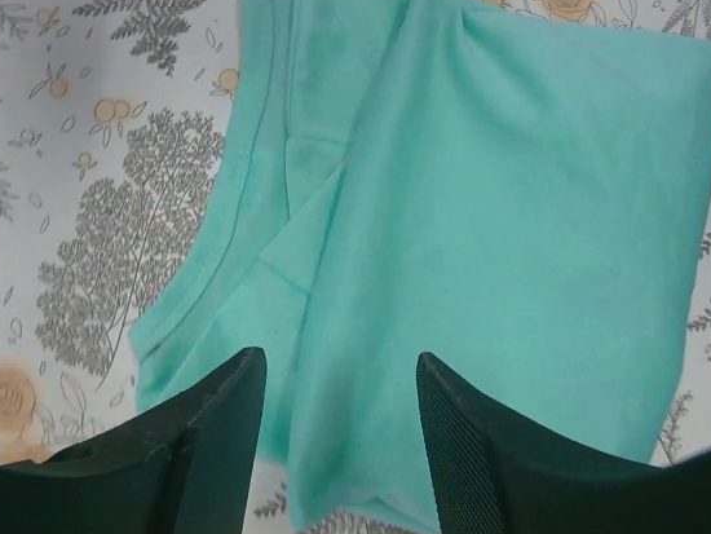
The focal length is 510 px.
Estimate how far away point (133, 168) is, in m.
0.236
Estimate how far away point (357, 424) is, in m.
0.210
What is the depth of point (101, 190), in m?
0.235
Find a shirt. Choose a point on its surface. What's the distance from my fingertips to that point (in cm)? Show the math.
Where the fingertips would meet: at (336, 362), depth ≈ 14.9 cm
Shirt: at (494, 204), depth ≈ 21.5 cm
Ahead = object depth − fingertip depth = 21.5 − 14.9 = 6.6 cm
Right of the fingertips ≈ 6.6 cm
Down from the fingertips ≈ -5.9 cm
Distance = √(ahead² + right² + down²) = √(6.6² + 6.6² + (-5.9)²) = 11.0 cm
